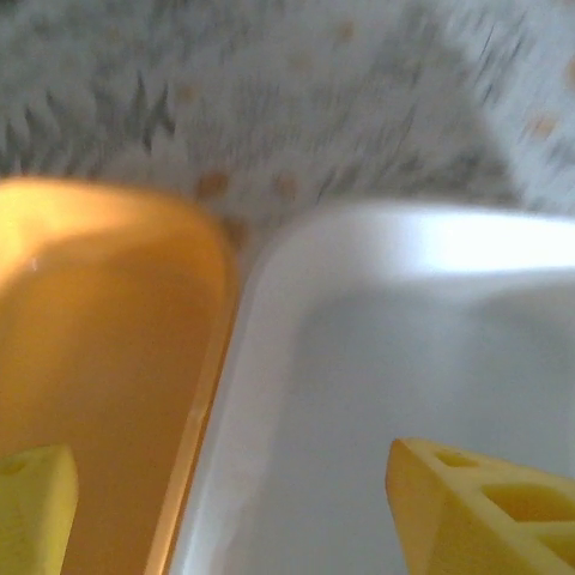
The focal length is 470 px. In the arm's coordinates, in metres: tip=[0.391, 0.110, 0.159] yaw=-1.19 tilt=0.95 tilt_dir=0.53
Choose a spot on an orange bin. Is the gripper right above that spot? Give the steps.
Orange bin: at (55, 324)
Spot straight below the gripper: (288, 504)
Gap right in the image ≈ -0.124 m
Gap up in the image ≈ 0.096 m
Image right, in the arm's axes = (cos(yaw), sin(yaw)) = (cos(-1.19), sin(-1.19)) = (0.372, -0.928)
Image up, in the arm's axes = (-sin(yaw), cos(yaw)) = (0.928, 0.372)
Move = gap right × image right + gap up × image up = -0.124 × (0.372, -0.928) + 0.096 × (0.928, 0.372) = (0.043, 0.151) m
Goal = tip + move = (0.391, 0.110) + (0.043, 0.151) = (0.434, 0.261) m
Distance to move = √(0.043² + 0.151²) = 0.157 m
Lined up (within 0.02 m)? 0.157 ≥ 0.02, so no
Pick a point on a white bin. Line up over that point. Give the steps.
White bin: at (416, 336)
Spot straight below the gripper: (288, 504)
Gap right in the image ≈ 0.066 m
Gap up in the image ≈ 0.071 m
Image right, in the arm's axes = (cos(yaw), sin(yaw)) = (cos(-1.19), sin(-1.19)) = (0.372, -0.928)
Image up, in the arm's axes = (-sin(yaw), cos(yaw)) = (0.928, 0.372)
Move = gap right × image right + gap up × image up = 0.066 × (0.372, -0.928) + 0.071 × (0.928, 0.372) = (0.090, -0.035) m
Goal = tip + move = (0.391, 0.110) + (0.090, -0.035) = (0.481, 0.075) m
Distance to move = √(0.090² + (-0.035)²) = 0.097 m
Already lined up (within 0.02 m)? 0.097 ≥ 0.02, so no
